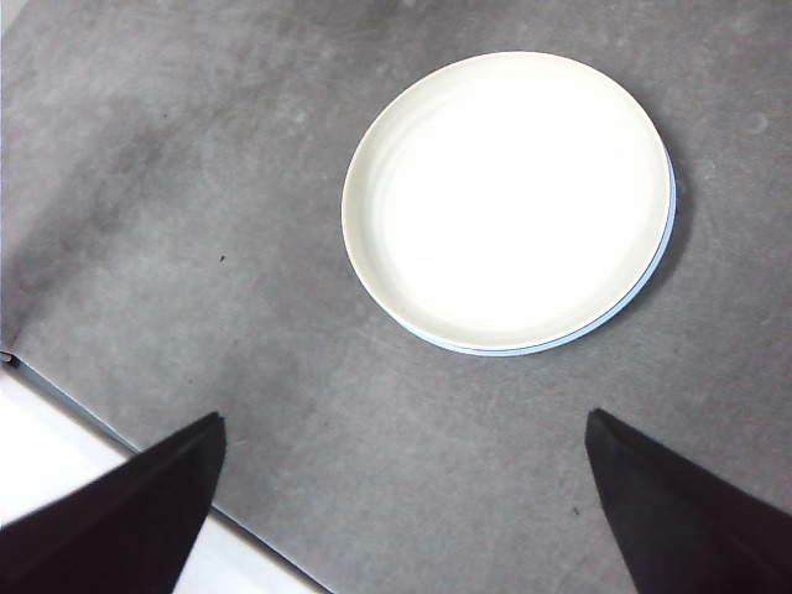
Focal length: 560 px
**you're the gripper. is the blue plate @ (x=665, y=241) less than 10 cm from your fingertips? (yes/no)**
no

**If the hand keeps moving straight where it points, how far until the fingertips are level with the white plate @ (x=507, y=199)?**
27.1 cm

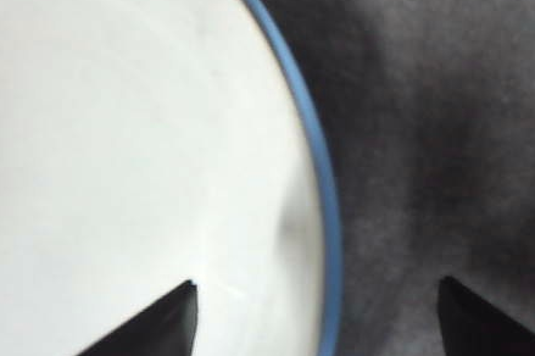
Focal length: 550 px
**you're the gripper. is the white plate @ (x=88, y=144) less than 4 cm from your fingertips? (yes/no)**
no

